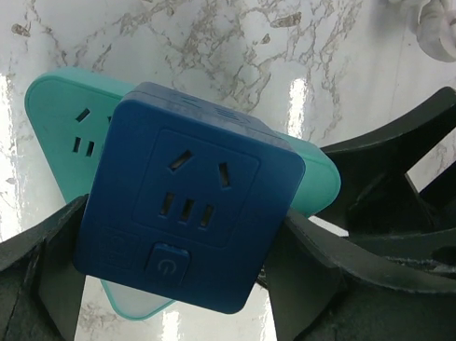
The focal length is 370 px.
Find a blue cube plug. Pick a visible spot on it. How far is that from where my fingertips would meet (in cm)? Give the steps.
Where the fingertips would meet: at (176, 202), depth ≈ 14.9 cm
Blue cube plug: at (197, 183), depth ≈ 10.9 cm
Ahead = object depth − fingertip depth = 10.9 − 14.9 = -4.0 cm
Right of the fingertips ≈ 0.7 cm
Down from the fingertips ≈ -1.1 cm
Straight-line distance = √(ahead² + right² + down²) = √((-4.0)² + 0.7² + (-1.1)²) = 4.2 cm
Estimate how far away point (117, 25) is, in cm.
23.2
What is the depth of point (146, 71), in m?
0.24
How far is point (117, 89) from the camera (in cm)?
15.3
